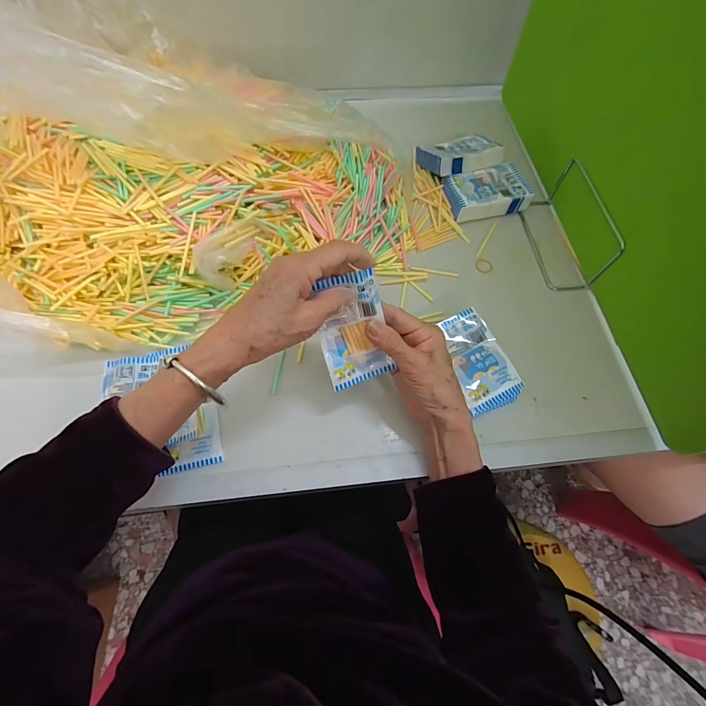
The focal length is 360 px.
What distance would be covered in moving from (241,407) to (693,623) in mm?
1038

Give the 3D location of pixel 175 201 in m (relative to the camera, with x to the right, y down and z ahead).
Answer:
(-0.201, -0.171, 0.407)

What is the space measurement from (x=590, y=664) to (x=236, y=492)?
639 millimetres

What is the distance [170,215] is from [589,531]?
1.01m

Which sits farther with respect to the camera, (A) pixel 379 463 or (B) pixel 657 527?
(B) pixel 657 527

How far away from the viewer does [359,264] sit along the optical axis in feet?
0.98

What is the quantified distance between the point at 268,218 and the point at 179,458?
0.930 feet

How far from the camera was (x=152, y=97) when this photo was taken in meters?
0.34

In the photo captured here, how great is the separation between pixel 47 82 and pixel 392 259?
37.7 cm

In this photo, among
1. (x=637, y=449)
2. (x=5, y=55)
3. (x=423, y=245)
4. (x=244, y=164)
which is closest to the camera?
(x=5, y=55)

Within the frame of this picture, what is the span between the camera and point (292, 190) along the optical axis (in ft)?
1.44

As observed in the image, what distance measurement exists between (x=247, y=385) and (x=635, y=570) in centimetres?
94.1

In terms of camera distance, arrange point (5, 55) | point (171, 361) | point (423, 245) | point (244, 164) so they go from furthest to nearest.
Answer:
1. point (423, 245)
2. point (244, 164)
3. point (5, 55)
4. point (171, 361)

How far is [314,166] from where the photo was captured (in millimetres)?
473

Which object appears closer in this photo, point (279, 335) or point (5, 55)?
point (279, 335)

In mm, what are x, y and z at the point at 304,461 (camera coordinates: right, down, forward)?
(-50, 112, 366)

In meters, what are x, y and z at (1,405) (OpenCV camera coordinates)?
(-0.403, 0.060, 0.407)

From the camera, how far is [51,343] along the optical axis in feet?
1.23

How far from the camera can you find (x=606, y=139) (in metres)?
0.44

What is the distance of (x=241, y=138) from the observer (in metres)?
0.44

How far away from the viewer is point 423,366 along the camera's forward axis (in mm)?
314

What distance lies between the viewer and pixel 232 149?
43.4 centimetres
